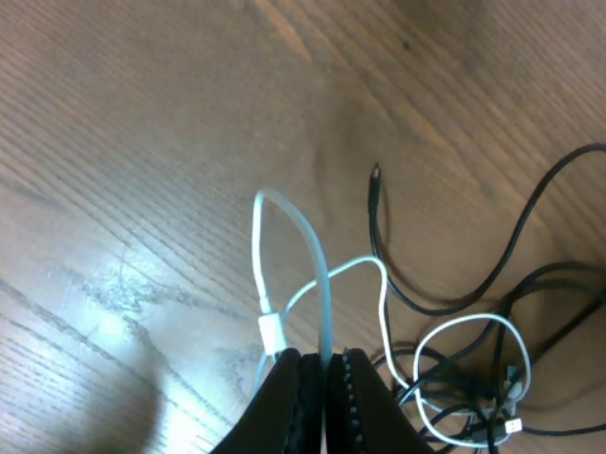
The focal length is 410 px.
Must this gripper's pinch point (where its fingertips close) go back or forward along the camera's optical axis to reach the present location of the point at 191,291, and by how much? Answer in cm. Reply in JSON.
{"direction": "forward", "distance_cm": 20.8}

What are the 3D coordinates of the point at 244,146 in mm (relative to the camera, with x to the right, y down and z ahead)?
(-41, -57, 294)

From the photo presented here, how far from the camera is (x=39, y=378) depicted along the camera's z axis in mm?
300

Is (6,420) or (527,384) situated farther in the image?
(527,384)

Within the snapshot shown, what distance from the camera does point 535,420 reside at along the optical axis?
0.350 m

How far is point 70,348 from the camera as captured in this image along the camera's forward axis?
0.300m

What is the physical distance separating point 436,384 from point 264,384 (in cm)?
30.3

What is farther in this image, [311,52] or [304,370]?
[311,52]

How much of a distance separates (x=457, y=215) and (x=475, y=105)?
85mm

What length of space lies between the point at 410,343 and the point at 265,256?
0.451ft

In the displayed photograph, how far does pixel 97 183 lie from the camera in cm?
28.7

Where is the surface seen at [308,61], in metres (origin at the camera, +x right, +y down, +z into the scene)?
(0.005, -0.118, 0.291)

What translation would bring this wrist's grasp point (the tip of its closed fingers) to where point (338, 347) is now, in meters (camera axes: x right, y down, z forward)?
(0.024, 0.061, 0.226)

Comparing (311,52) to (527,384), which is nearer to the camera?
(311,52)

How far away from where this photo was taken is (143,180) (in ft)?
0.952

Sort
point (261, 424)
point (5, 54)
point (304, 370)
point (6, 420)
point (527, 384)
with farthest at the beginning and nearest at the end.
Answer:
point (527, 384), point (6, 420), point (5, 54), point (304, 370), point (261, 424)

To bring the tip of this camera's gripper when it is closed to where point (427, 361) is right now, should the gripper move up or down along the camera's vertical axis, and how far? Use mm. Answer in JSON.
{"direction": "down", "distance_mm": 77}

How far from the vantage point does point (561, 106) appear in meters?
0.315

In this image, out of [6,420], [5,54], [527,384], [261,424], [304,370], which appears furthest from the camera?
[527,384]

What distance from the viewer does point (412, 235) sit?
316 millimetres

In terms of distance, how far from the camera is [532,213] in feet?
1.064

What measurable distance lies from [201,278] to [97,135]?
4.72 inches

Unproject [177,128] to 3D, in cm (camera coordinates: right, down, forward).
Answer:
(-8.6, -6.8, 28.8)

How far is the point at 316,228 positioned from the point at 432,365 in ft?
0.494

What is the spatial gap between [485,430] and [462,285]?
0.403 ft

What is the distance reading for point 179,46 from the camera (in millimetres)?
281

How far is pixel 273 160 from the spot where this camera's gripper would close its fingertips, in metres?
0.219
